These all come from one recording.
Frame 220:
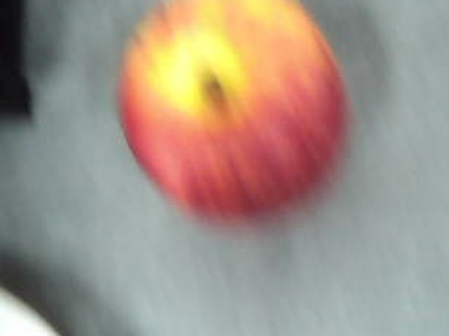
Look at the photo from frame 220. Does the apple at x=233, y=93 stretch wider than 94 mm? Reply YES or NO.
NO.
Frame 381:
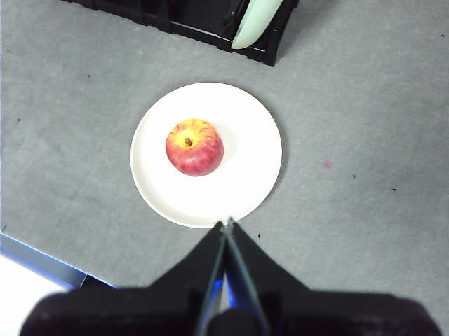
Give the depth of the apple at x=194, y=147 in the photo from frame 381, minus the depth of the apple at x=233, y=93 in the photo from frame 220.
189 mm.
